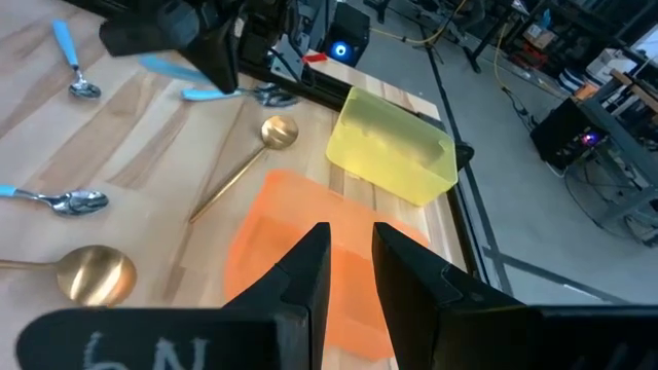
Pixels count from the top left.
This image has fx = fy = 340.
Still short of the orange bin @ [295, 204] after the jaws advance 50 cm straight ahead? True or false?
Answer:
false
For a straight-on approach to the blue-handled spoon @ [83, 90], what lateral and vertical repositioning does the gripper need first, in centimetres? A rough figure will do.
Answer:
29 cm left; 2 cm up
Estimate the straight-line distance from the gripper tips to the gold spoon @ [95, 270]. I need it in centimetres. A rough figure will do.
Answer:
25 cm
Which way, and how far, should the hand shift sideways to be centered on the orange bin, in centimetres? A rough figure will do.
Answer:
5 cm left
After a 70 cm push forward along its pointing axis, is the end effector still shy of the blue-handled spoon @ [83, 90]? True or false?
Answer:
false
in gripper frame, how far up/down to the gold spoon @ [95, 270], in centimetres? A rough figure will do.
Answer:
10 cm down
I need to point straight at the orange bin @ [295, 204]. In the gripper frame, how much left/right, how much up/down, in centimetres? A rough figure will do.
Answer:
5 cm left; 9 cm down
